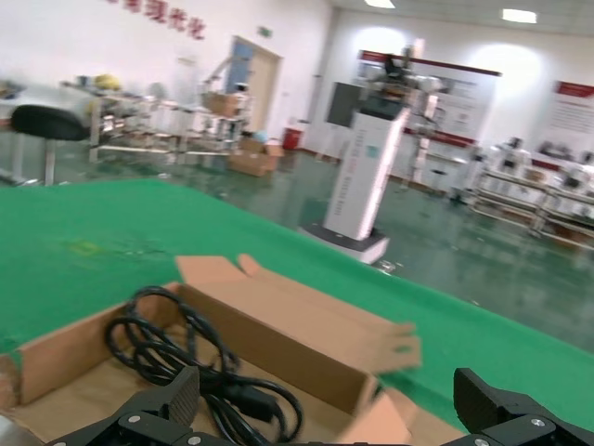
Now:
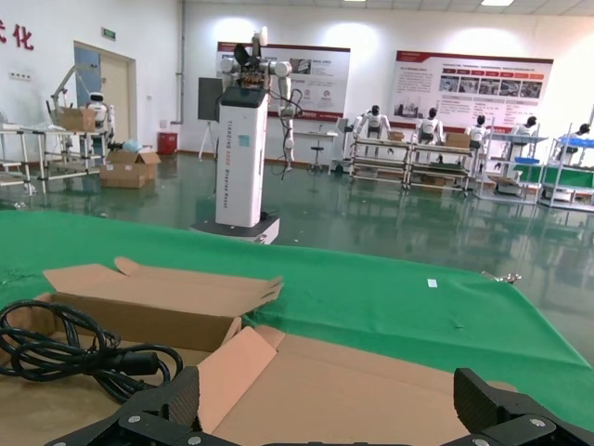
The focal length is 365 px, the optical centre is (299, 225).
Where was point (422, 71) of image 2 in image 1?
[585, 107]
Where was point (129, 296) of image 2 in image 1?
[252, 308]
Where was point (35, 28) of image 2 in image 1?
[209, 22]
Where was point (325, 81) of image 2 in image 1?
[464, 103]
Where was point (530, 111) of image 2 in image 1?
out of view
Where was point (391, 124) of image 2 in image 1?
[532, 162]
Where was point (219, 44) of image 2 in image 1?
[362, 52]
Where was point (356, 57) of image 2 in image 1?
[507, 82]
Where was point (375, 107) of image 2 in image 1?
[516, 140]
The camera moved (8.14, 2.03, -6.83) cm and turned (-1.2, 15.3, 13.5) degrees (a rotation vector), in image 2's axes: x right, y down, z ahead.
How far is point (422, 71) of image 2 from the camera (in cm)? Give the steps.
Same point in image 1: (585, 107)
Lens distortion: small
Without the rotation = (585, 107) rotated by (1.2, -15.3, -13.5) degrees = (425, 71)
Disparity in x = 425 - 422 = 3 px, too small to triangulate
Depth ≈ 608.5 cm
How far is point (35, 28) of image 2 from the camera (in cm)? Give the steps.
Same point in image 1: (209, 22)
Lens distortion: small
Without the rotation = (209, 22) rotated by (1.2, -15.3, -13.5) degrees = (39, 27)
Disparity in x = 39 - 35 = 4 px, too small to triangulate
Depth ≈ 462.1 cm
